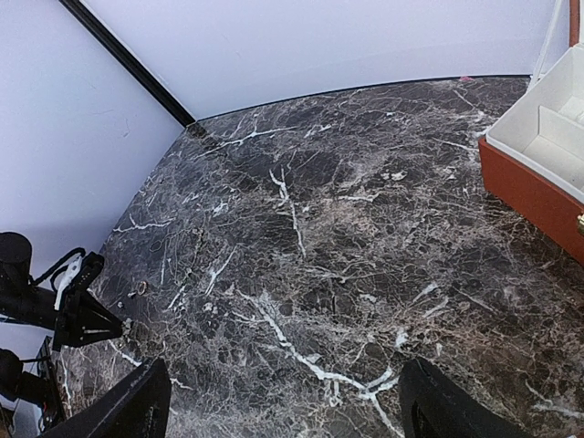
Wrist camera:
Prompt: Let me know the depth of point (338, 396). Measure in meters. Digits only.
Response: 0.211

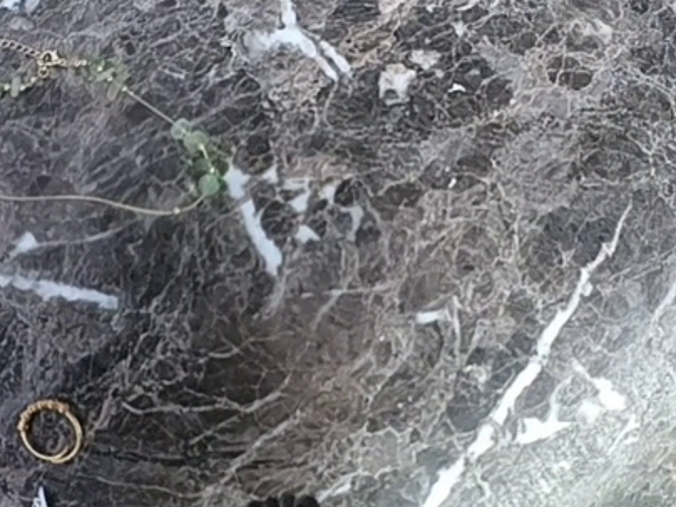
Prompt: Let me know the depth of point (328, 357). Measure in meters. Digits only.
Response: 0.183

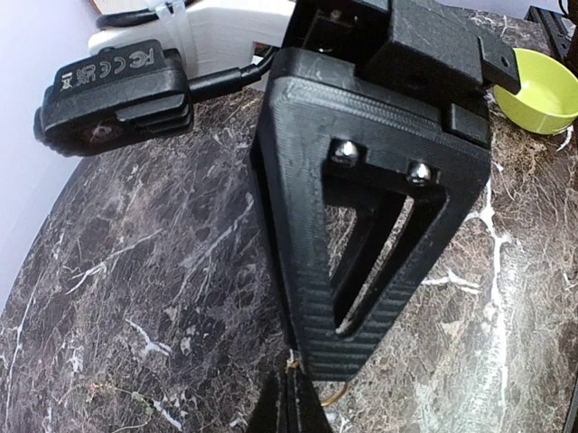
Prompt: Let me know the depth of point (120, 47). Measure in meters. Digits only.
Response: 0.072

